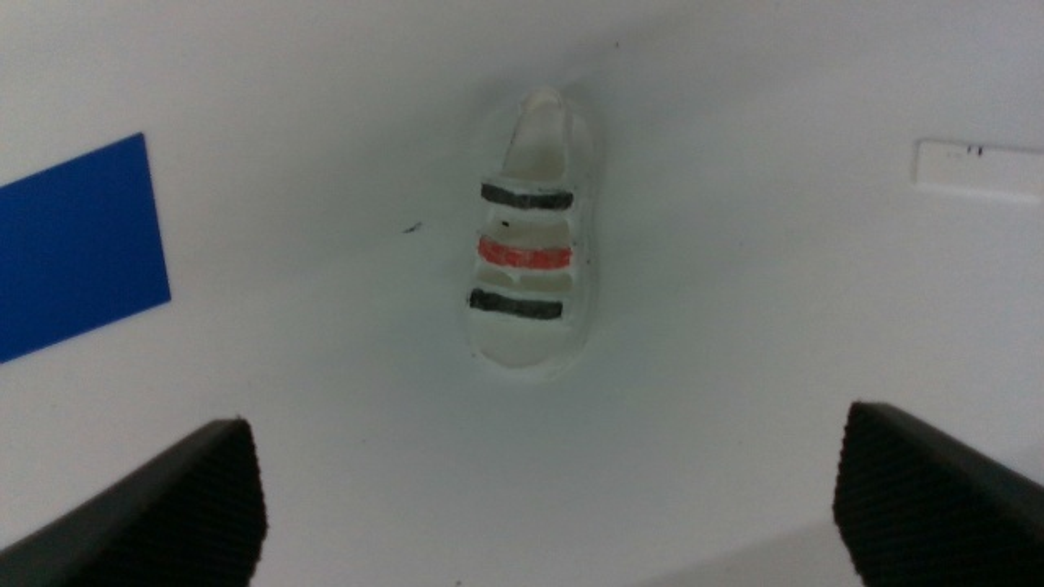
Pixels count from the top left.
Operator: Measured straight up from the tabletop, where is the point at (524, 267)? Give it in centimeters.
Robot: 4.2 centimetres
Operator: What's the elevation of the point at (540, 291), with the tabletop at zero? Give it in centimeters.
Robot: 2.4 centimetres
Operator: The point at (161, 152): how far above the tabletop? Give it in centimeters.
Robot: 0.0 centimetres
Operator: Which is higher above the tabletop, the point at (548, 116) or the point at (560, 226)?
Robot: the point at (560, 226)
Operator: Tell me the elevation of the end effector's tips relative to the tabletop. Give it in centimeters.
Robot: 19.6 centimetres
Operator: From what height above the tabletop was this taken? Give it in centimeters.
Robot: 31.8 centimetres
